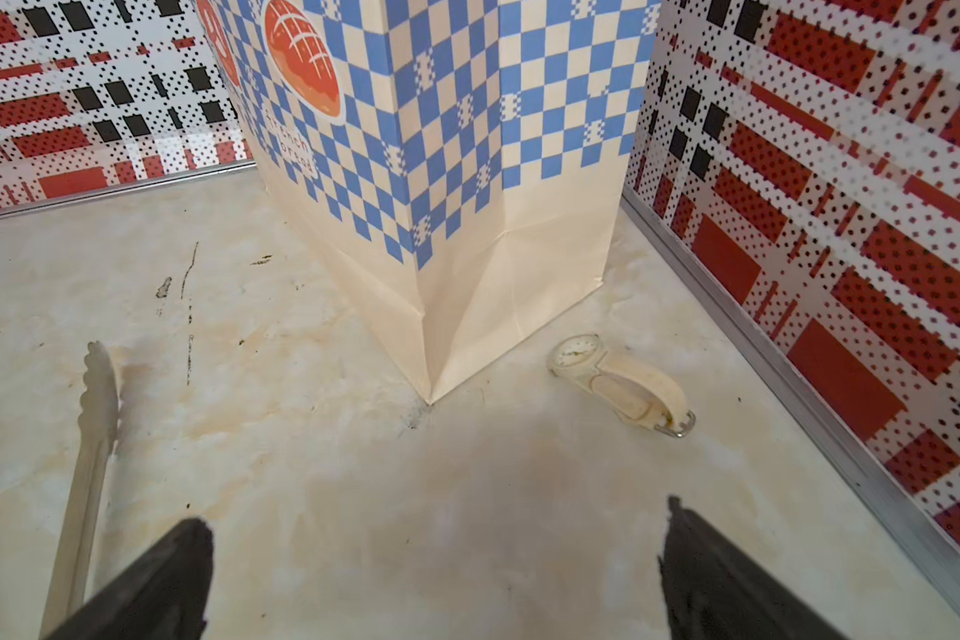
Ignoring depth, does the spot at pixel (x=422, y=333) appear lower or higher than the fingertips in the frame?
higher
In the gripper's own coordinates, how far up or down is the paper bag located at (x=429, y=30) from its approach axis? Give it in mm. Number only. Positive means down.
-90
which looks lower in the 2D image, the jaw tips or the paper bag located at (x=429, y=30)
the jaw tips
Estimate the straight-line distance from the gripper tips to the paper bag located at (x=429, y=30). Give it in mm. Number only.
146
